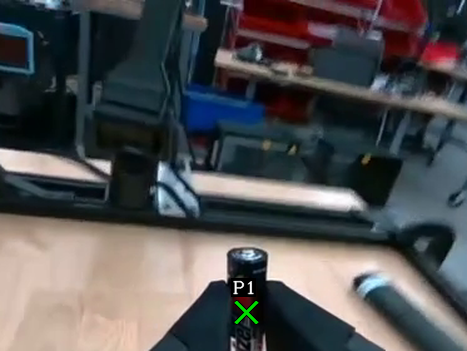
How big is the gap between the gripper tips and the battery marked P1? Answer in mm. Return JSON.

{"estimate_mm": 7}

